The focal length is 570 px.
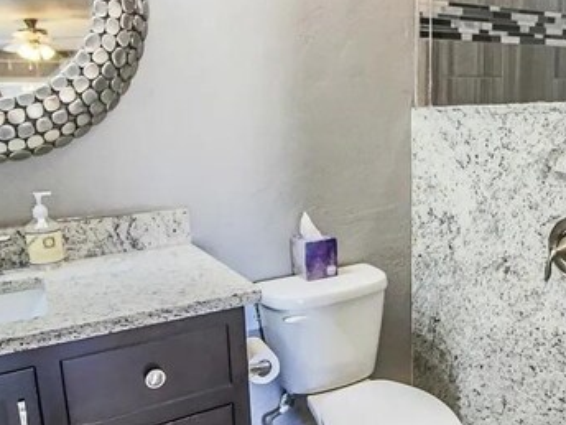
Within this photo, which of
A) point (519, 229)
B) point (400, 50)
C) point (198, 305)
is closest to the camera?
point (198, 305)

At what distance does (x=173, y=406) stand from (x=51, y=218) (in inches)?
24.9

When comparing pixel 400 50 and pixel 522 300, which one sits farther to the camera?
pixel 400 50

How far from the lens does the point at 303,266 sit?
5.60 feet

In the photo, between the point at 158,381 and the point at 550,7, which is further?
the point at 550,7

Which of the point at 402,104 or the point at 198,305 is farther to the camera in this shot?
the point at 402,104

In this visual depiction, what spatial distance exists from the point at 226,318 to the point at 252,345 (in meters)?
0.42

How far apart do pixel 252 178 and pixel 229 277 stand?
526mm

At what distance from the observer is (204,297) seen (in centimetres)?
111

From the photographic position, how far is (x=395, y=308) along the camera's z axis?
2.01m

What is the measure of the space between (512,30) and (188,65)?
3.80 feet

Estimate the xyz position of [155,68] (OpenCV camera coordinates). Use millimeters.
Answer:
(-330, -376, 1543)

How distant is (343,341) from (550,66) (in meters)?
1.29

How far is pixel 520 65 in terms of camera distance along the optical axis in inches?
78.8

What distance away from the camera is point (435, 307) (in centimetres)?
192

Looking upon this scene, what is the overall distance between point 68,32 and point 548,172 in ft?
4.14

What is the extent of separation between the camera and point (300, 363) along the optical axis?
1.61m

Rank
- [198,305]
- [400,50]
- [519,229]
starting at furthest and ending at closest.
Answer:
[400,50] > [519,229] > [198,305]

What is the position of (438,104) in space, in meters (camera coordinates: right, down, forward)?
(0.53, -0.36, 1.89)

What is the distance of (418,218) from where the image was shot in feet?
6.42

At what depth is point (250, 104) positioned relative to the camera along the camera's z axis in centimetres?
167

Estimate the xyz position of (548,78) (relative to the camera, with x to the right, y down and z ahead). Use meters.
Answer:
(0.98, -0.50, 2.04)

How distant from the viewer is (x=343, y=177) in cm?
184
